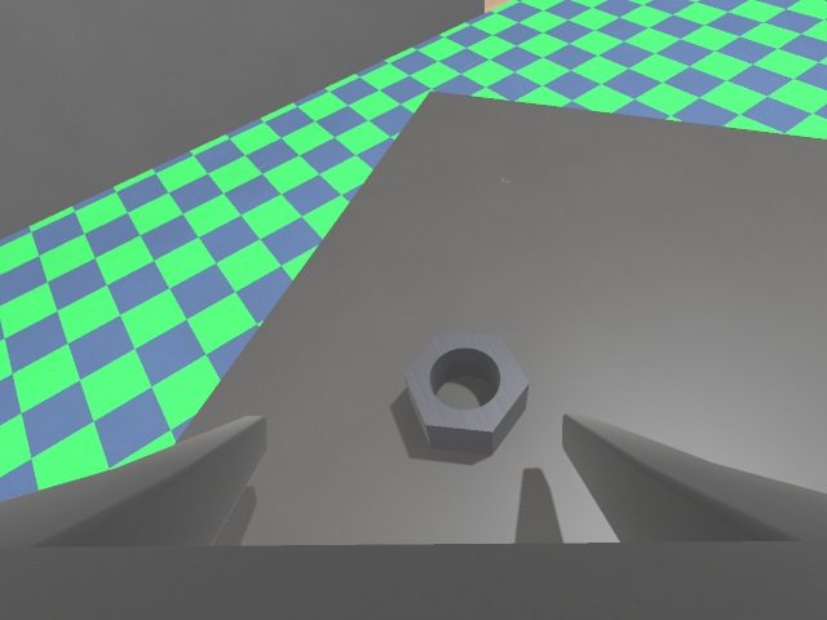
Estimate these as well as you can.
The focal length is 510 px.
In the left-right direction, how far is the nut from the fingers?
right by 2.0 cm

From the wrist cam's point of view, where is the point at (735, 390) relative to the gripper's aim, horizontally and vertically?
right by 11.8 cm; up by 0.5 cm

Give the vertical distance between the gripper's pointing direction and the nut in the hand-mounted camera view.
up by 1.3 cm

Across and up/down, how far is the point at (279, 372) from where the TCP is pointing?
left by 5.7 cm; up by 0.5 cm

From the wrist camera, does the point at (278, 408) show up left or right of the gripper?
left

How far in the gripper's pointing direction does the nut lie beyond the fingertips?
4.0 cm

